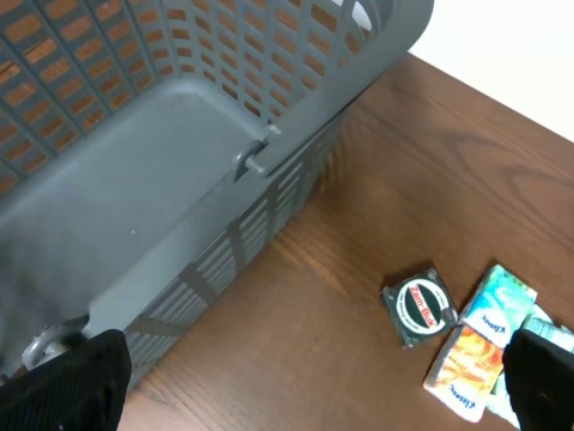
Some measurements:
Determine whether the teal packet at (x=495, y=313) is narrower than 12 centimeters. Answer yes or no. Yes
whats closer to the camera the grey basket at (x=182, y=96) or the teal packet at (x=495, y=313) teal packet
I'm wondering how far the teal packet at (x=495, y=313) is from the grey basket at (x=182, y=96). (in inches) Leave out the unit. 16.9
